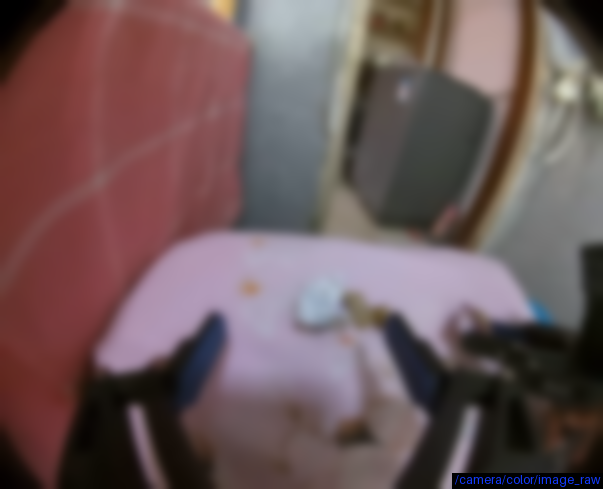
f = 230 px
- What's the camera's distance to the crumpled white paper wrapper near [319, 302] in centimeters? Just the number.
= 13.6
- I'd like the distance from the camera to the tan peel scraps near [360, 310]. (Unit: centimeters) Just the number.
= 17.1
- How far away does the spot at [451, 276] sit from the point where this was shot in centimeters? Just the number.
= 21.3
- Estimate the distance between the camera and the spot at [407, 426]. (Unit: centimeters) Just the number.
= 10.0
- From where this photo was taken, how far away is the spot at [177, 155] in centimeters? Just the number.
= 18.9
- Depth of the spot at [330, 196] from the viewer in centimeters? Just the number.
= 64.1
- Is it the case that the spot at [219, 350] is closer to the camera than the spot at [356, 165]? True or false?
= True
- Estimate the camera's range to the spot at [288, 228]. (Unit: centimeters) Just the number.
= 69.4
